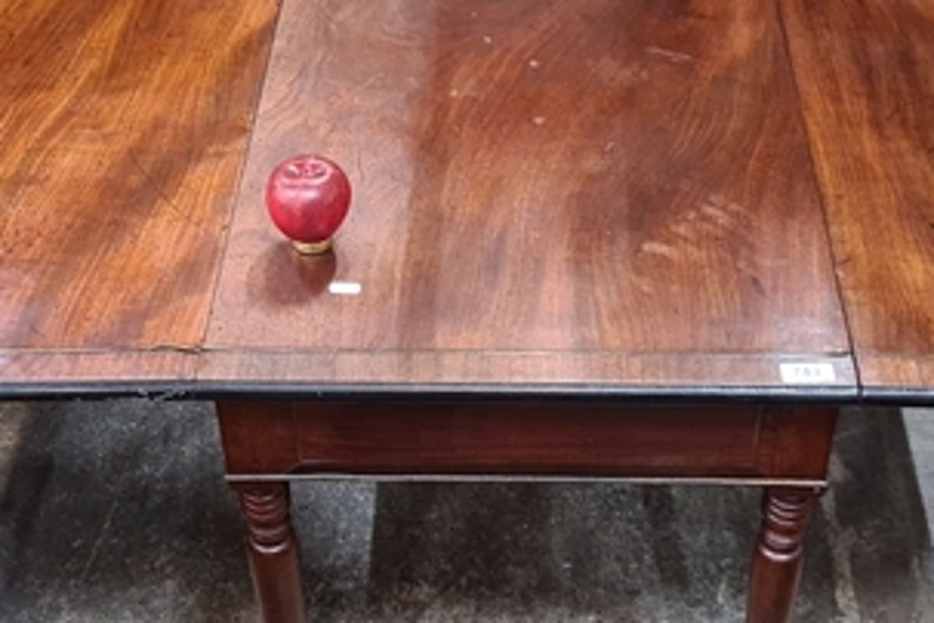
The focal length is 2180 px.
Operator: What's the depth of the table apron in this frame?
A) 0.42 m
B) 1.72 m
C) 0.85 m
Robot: B)
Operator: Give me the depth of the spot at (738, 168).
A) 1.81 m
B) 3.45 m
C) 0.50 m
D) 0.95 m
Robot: A)
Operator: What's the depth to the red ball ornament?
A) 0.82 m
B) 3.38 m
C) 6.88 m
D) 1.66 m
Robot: D)
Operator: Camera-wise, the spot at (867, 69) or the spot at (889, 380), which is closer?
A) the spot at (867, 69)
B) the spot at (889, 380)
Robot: B)
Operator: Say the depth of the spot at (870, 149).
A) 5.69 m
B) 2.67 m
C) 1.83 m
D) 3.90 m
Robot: C)
